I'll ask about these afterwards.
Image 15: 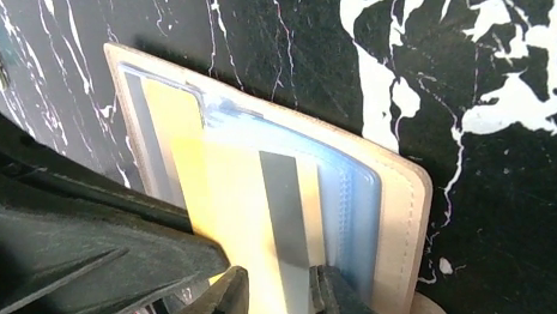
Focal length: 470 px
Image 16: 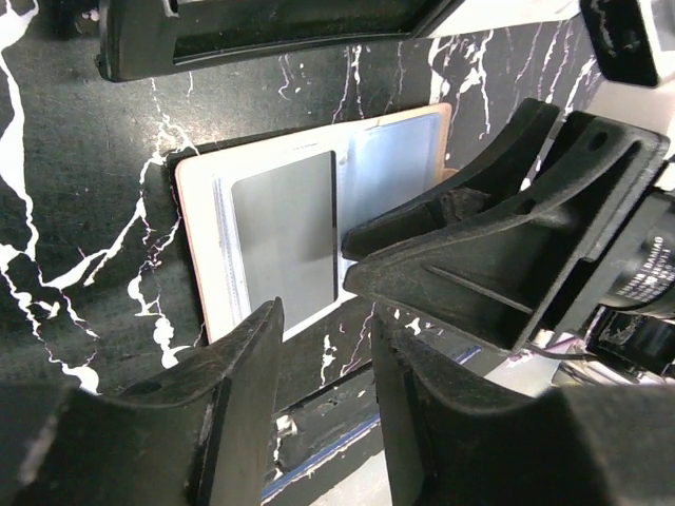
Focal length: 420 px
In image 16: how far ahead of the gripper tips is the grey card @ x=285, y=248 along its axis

4.1 centimetres.

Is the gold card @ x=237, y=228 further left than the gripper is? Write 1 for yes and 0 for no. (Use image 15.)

1

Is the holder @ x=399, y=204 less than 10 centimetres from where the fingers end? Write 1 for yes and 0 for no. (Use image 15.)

1

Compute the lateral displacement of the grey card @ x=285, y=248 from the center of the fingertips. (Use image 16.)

Looks like 1.9 centimetres to the left.

